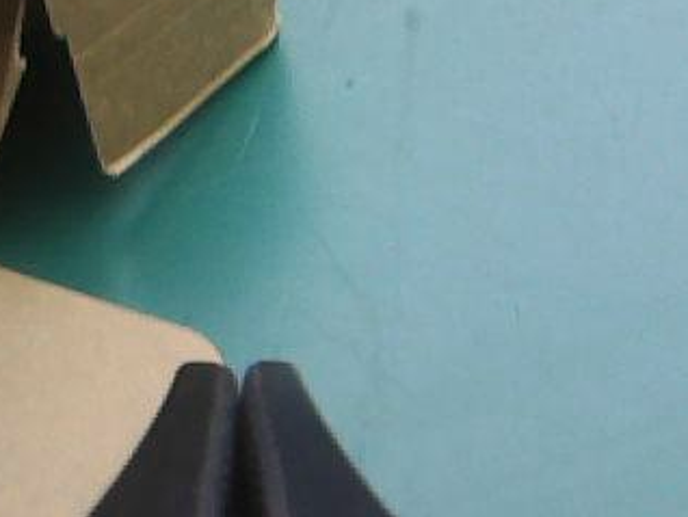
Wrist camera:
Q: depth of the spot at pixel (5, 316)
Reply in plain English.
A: It's roughly 337 millimetres from the lens.
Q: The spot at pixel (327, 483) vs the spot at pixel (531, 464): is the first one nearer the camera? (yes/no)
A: Yes.
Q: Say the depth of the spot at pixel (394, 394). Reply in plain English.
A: It's roughly 327 millimetres from the lens.
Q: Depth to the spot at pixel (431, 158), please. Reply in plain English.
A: 370 millimetres from the camera.
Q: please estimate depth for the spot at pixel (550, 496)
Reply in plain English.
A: Close to 313 millimetres.
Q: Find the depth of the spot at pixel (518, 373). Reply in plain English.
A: Approximately 331 millimetres.
